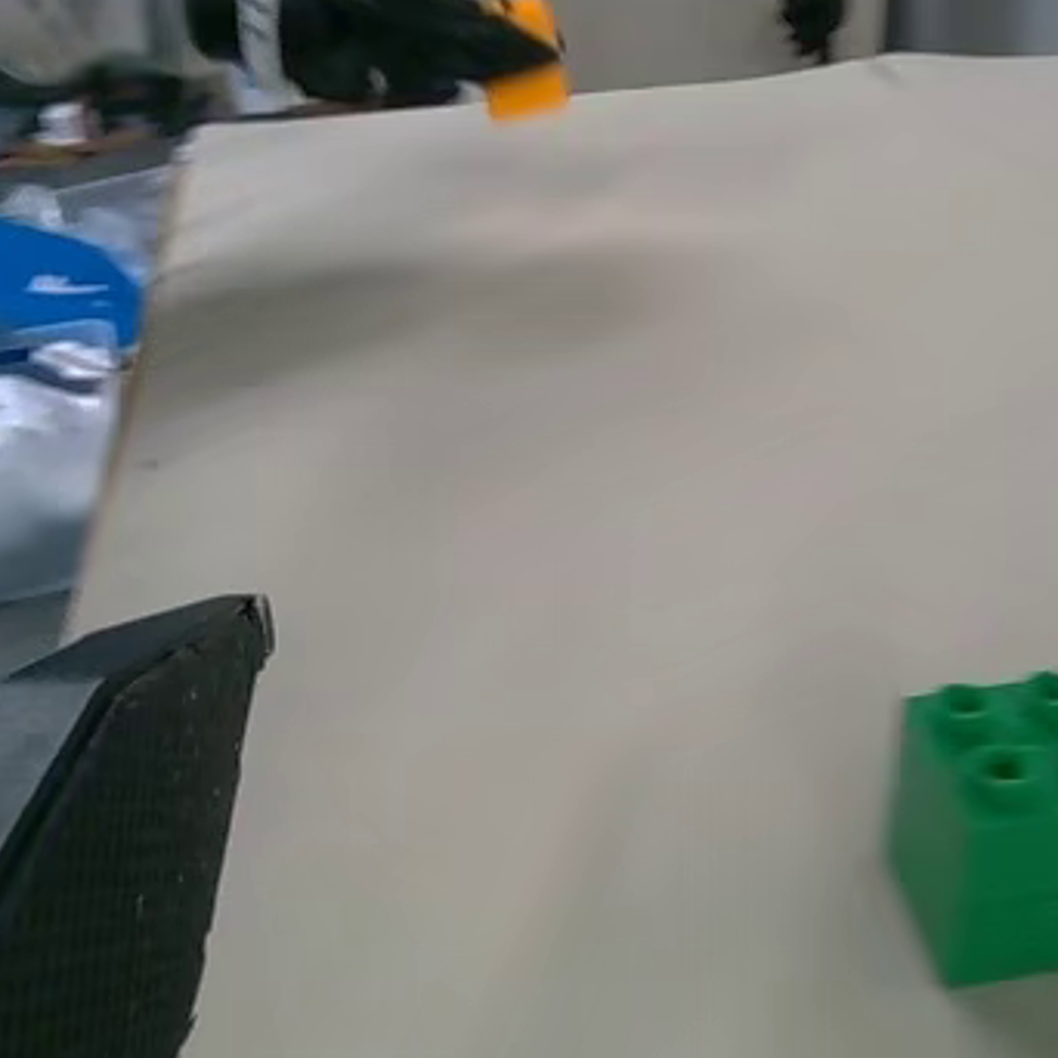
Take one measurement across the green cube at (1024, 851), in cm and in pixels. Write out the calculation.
Physical size ≈ 4.7 cm
Endpoints: (998, 686), (1043, 973)
Size in pixels = √((1043 - 998)² + (973 - 686)²) = 291 px
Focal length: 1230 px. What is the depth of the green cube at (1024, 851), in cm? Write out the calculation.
Depth = focal length · physical size / size in pixels = 1230 · 4.7 / 291 = 19.9 cm
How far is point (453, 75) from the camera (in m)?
0.453
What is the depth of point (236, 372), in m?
0.399
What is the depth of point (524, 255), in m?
0.474
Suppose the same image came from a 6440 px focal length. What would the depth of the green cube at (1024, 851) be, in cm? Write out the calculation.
Depth = focal length · physical size / size in pixels = 6440 · 4.7 / 291 = 104.0 cm
